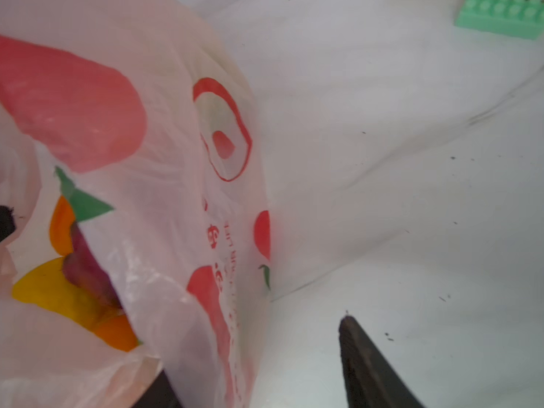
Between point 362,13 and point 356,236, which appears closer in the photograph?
point 356,236

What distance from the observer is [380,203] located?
0.20m

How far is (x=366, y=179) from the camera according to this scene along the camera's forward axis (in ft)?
0.67

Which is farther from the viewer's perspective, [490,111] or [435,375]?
[490,111]

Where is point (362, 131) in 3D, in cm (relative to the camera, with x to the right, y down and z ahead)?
(8.0, -6.0, 21.3)

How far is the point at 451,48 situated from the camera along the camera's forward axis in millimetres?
205

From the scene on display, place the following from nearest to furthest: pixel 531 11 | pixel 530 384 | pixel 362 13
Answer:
pixel 530 384 → pixel 531 11 → pixel 362 13

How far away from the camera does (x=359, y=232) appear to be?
0.20m

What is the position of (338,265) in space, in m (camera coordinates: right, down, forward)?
(0.053, 0.045, 0.198)

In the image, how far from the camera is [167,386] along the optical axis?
67 mm

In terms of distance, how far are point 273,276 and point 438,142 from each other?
0.17 meters

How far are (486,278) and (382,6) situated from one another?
0.24 meters

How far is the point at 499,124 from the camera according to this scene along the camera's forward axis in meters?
0.18

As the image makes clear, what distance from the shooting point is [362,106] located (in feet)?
0.71

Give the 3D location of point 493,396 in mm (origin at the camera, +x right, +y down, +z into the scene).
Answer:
(140, 113, 158)

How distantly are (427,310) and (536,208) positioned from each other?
0.10 m

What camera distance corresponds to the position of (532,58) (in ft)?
0.61

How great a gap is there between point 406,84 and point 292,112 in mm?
102

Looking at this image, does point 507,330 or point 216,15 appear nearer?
point 507,330

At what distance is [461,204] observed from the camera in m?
0.18

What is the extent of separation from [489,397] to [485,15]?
263 mm

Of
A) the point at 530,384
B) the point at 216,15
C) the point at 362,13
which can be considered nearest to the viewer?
the point at 530,384
